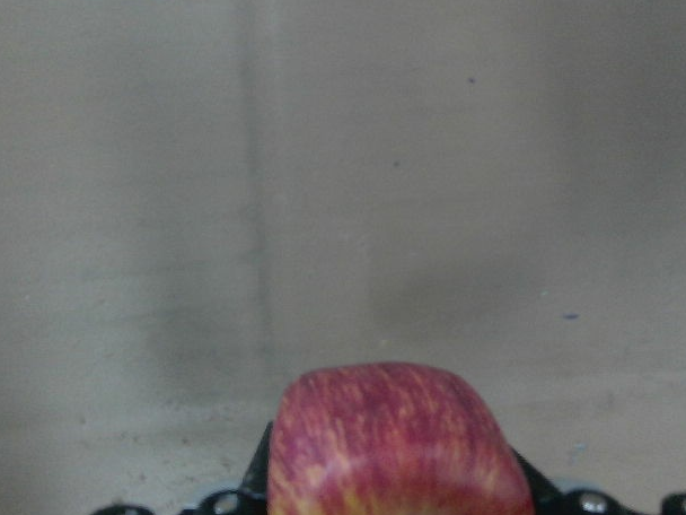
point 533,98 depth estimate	22.6 centimetres
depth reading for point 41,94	22.6 centimetres
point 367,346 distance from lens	23.1 centimetres
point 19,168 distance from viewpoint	22.8 centimetres
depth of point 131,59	22.6 centimetres
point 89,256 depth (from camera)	22.9 centimetres
